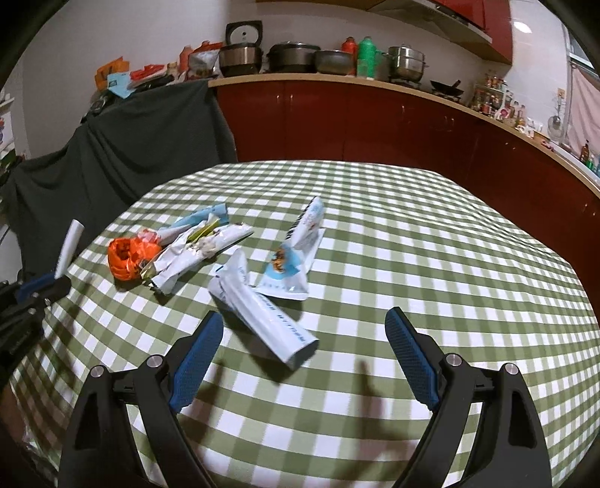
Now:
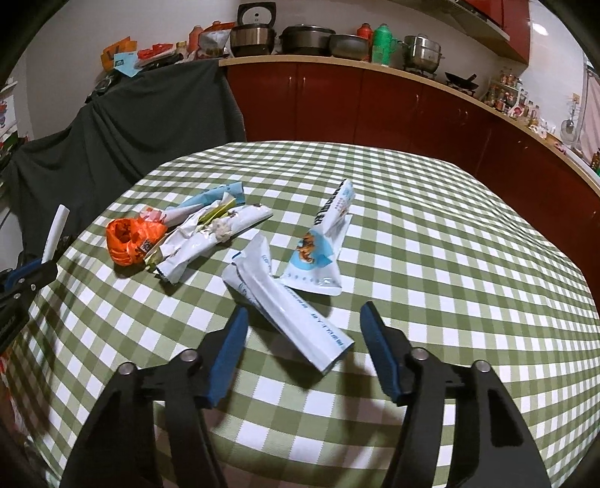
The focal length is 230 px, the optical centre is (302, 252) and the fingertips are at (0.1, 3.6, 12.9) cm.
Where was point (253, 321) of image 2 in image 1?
[232, 324]
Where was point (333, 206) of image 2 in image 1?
[302, 222]
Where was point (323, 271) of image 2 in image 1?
[293, 279]
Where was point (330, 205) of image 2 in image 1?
[300, 221]
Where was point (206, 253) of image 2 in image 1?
[194, 268]
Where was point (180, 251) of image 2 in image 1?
[171, 266]
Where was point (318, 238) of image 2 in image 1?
[287, 251]
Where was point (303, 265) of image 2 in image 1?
[276, 276]
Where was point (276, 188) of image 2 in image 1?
[257, 208]
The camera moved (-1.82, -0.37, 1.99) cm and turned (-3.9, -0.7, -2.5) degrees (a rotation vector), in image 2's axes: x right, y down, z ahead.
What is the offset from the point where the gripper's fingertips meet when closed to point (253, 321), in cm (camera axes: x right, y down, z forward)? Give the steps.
Match in image 1: (232, 324)
Lens distortion: too large to triangulate
Estimated depth ≈ 13.5 cm
Right of the camera ≈ -3.0 cm
Down from the camera ≈ 4.2 cm
From the fingertips = (right, down, depth) − fingertips = (-3.0, 4.2, 13.5) − (0.1, 3.6, 12.9) = (-3.1, 0.6, 0.6) cm
Is that point where the fingertips would close? maybe
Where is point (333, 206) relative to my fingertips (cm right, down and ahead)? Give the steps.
Match in image 1: (302, 222)
Lens distortion: small
Corrected for the turn = (302, 222) rotated by (3.9, 0.7, 2.5) degrees = (306, 206)
Disparity in x = 306 − 333 = -27 px
Pixels from centre = 306 − 302 = 4 px
Depth = (focal length × move right − pixels from centre × move ahead) ÷ disparity = (230 × (-1.82) − 4 × 1.99) ÷ (-27) = (-418.6 − 7.96) ÷ (-27) = -426.56 ÷ (-27) = 15.8 cm
Right of the camera = (x − centre x) × depth ÷ focal length = (333 − 302) × 15.8 ÷ 230 = 2.1 cm
Down from the camera = (y − centre y) × depth ÷ focal length = (206 − 252) × 15.8 ÷ 230 = -3.2 cm
From the fingertips = (right, down, depth) − fingertips = (2.1, -3.2, 15.8) − (0.1, 3.6, 12.9) = (2.0, -6.8, 2.9) cm
Is that point where the fingertips would close? no
